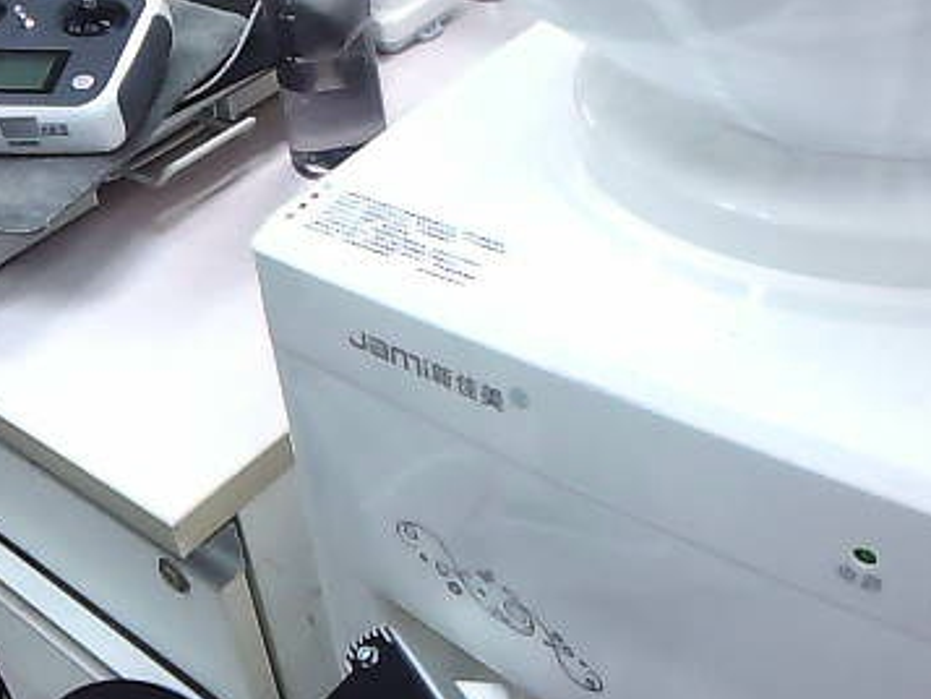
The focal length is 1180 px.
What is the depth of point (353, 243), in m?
0.371
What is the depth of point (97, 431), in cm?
63.9
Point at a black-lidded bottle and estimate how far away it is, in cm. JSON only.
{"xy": [319, 16], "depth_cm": 75.5}
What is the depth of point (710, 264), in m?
0.334
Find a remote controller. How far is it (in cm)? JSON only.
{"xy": [19, 63], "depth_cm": 76.4}
